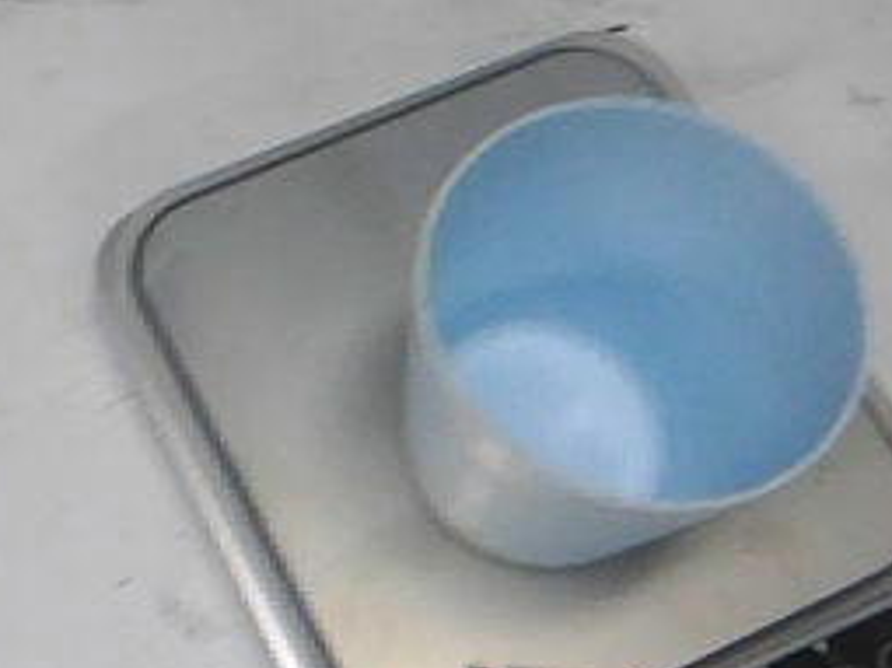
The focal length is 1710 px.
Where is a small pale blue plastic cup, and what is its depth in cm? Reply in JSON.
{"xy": [638, 340], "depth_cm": 35.3}
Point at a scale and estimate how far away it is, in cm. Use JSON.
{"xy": [795, 655], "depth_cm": 36.6}
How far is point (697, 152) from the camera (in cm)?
29.9
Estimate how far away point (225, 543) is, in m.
0.368
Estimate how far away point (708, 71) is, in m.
0.444
